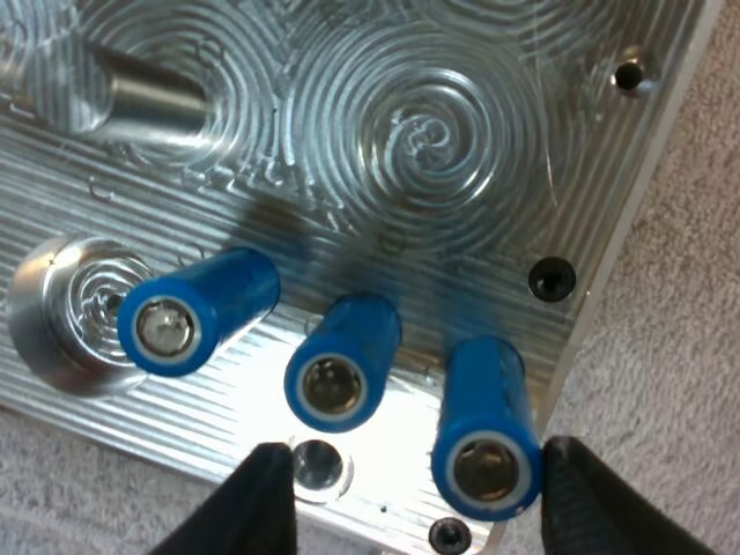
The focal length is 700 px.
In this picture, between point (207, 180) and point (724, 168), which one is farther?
point (724, 168)

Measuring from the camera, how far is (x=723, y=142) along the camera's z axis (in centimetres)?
20.6

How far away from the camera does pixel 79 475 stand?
0.238 m

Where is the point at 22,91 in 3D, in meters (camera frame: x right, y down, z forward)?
(-0.081, -0.045, 0.161)

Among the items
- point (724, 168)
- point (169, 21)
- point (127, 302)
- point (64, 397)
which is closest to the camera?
point (127, 302)

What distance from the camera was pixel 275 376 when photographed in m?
0.171

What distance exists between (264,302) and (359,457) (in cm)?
4.6

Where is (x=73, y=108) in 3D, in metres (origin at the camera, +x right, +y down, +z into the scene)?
(-0.053, -0.031, 0.123)

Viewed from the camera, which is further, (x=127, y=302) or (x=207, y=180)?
(x=207, y=180)

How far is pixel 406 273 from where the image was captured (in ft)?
0.539

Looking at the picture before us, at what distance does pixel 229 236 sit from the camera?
165mm

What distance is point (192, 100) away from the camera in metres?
0.158

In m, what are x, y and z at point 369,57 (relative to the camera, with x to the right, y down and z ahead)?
(-0.002, -0.051, 0.155)

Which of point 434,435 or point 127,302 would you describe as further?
point 434,435

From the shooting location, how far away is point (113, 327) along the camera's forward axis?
0.171m

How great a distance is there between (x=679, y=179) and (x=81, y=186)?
0.164 meters

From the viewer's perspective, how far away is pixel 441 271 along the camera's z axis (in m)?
0.164

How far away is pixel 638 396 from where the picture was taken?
22.2 cm

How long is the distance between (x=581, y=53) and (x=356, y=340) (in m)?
0.080

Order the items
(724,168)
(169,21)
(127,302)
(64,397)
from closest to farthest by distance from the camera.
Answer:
(127,302), (169,21), (64,397), (724,168)

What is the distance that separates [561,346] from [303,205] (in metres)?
0.068

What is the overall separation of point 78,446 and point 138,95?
5.77 inches

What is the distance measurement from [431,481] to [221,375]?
0.188 feet
